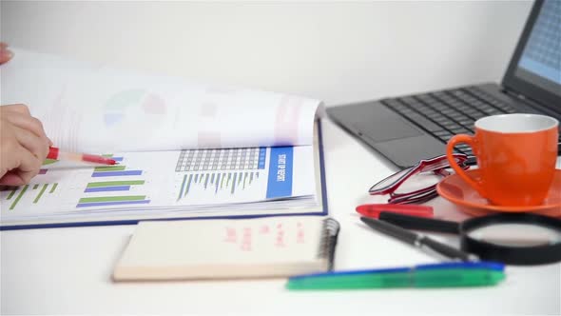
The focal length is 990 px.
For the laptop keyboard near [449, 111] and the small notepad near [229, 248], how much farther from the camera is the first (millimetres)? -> 267 millimeters
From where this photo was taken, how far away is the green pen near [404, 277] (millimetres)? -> 640 millimeters
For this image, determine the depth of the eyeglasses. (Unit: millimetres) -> 802 millimeters
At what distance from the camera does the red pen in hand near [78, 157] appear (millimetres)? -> 825 millimeters
